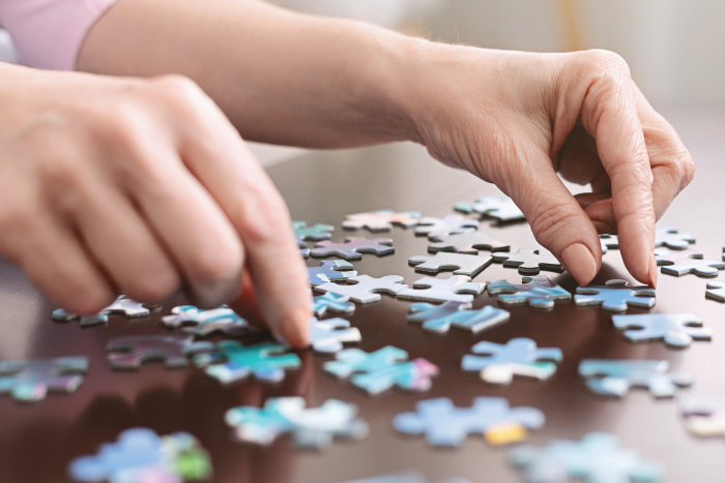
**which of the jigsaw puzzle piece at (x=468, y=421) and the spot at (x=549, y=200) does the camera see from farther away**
the spot at (x=549, y=200)

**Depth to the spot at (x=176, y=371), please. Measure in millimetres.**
263 millimetres, roughly.

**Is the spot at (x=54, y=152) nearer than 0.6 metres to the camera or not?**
yes

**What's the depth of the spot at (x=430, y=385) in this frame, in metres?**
Approximately 0.256 metres.

